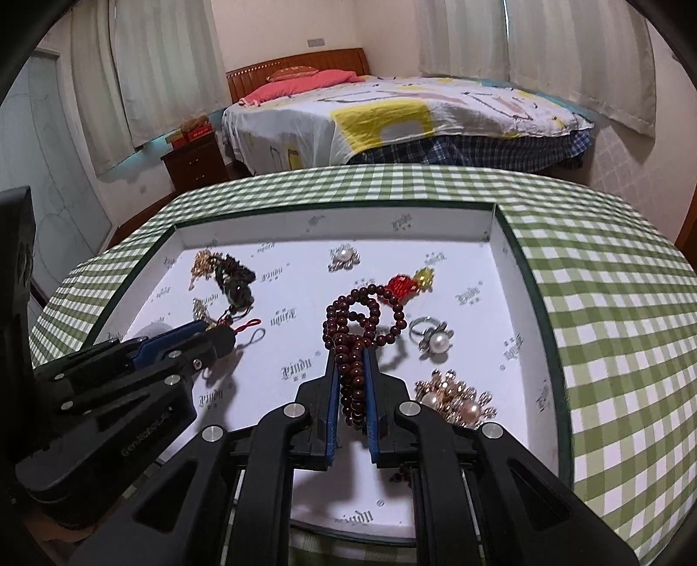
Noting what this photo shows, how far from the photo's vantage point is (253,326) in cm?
17.5

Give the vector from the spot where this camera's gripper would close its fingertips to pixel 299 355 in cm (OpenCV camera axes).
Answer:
(-3.3, 0.2, 2.6)

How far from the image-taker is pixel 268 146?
0.754m

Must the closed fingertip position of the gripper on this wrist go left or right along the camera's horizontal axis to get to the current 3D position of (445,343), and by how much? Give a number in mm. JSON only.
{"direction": "right", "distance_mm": 48}

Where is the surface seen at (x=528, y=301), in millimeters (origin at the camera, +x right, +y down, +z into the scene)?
(99, 6, 128)

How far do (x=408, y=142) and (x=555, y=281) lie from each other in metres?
0.417

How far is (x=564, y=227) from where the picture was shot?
0.210 m

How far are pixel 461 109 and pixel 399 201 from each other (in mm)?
498

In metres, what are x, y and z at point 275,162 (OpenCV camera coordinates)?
(-0.250, -0.422, 0.771)

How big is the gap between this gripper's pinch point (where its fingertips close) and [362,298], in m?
0.038

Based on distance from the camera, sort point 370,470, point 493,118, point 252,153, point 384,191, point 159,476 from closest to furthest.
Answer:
1. point 159,476
2. point 370,470
3. point 384,191
4. point 493,118
5. point 252,153

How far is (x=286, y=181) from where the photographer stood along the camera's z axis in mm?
403

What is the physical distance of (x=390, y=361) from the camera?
144mm

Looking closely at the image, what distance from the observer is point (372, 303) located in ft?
0.467

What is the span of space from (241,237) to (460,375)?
8.97 inches

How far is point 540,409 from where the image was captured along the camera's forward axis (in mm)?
96

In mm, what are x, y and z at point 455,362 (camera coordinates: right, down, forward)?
(57, 39, 136)

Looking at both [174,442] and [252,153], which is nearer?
[174,442]

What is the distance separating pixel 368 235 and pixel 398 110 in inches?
14.56

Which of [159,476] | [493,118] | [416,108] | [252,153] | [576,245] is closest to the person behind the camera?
[159,476]

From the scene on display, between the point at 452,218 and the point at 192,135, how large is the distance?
2190 millimetres

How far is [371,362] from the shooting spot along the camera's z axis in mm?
105

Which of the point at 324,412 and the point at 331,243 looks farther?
the point at 331,243

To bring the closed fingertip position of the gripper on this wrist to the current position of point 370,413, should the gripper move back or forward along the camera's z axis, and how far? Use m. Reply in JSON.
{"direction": "back", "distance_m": 0.051}

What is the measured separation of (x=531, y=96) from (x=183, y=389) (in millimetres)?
1621

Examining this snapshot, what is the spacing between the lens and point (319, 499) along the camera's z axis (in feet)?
0.314

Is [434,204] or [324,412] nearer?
[324,412]
